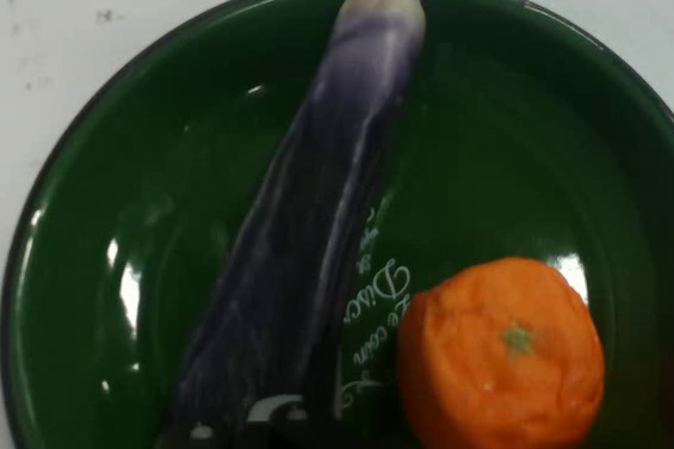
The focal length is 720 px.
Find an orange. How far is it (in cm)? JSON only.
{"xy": [502, 360], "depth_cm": 19.3}
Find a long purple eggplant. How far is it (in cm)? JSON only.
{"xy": [266, 336], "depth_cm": 20.6}
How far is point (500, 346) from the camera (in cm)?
19.5
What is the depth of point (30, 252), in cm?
22.2
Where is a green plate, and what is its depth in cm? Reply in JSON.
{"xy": [539, 151], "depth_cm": 25.8}
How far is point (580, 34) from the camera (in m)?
0.246
